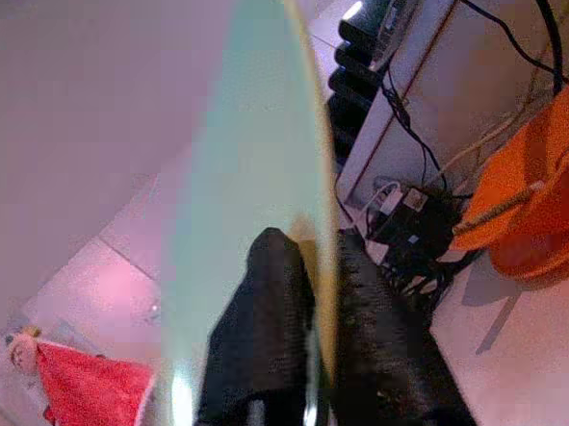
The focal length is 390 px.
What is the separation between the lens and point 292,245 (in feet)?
0.263

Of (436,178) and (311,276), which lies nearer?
(311,276)

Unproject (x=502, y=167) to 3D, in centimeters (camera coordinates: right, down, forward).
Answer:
(22.8, -4.8, 40.5)

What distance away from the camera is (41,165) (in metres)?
0.840

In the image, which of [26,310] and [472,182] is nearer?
[472,182]

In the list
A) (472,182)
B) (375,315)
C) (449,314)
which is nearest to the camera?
(375,315)

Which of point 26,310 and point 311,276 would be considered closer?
point 311,276

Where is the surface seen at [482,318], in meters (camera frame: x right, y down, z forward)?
(0.185, 0.099, 0.360)

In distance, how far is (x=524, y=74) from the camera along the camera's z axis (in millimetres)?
432

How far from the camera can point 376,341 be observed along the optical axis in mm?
60

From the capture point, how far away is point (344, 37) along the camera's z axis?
2.003ft

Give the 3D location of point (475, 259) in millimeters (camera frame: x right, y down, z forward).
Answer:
(238, 58, 482)

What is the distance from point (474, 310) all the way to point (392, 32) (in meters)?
0.325

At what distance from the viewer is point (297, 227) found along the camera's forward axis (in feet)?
0.308

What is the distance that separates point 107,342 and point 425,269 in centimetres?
67.5

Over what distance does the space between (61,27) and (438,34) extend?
770 mm

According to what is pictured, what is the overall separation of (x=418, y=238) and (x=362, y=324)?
1.989ft

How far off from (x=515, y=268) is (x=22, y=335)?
930 millimetres

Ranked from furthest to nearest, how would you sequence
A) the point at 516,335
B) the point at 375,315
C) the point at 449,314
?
the point at 449,314
the point at 516,335
the point at 375,315

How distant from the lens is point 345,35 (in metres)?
0.606

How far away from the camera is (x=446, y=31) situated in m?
0.454

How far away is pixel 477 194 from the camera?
414mm

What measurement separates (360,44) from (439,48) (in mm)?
157
